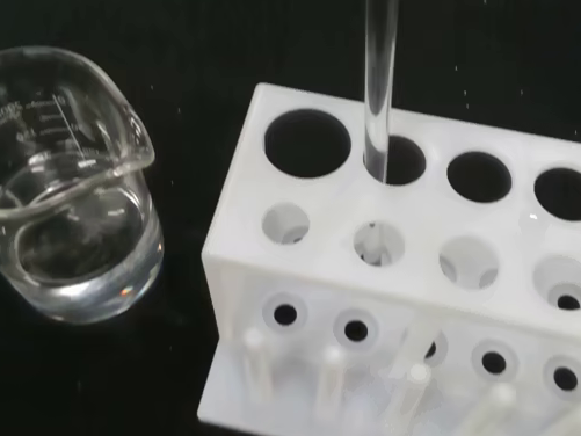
how far away is the spot at pixel x=467, y=334 from the camera in this shot
Give it in centimeters. Return JSON. -> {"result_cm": 29.2}
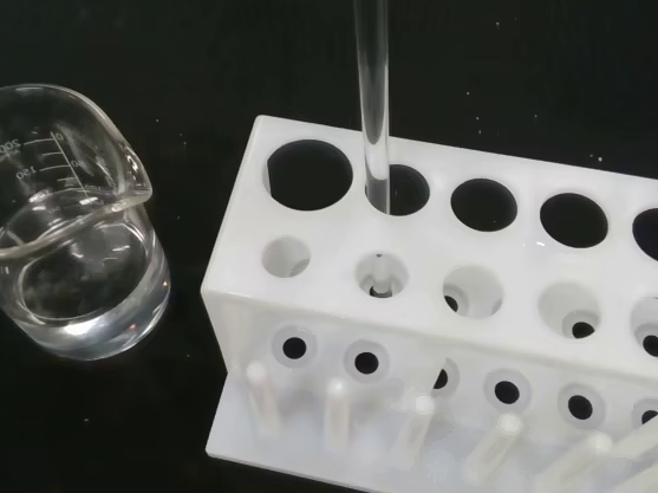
how far away is the spot at pixel x=373, y=124 from the camera in this shot
Give it in centimeters. Return JSON. -> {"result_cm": 19.5}
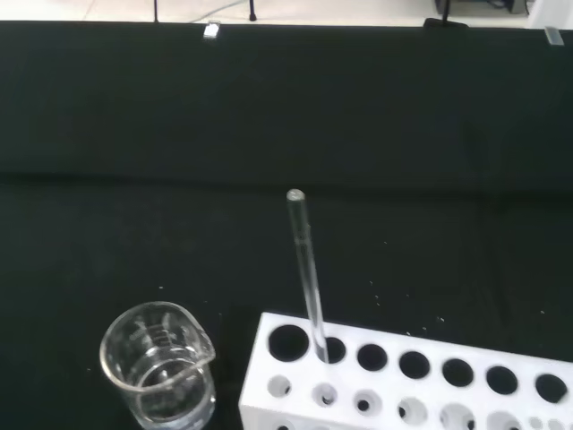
how far away is the spot at pixel x=549, y=56 from the camera in this shot
Give it in centimeters. Return JSON. -> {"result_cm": 76.1}
